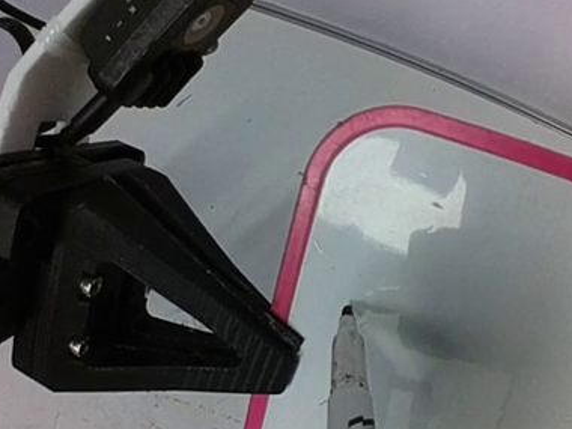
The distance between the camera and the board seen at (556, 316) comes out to 122 mm.
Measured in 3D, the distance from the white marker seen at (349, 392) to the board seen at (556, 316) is 62 mm.
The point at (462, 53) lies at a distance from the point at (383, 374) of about 529 mm.
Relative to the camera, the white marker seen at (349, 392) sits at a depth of 103 mm.
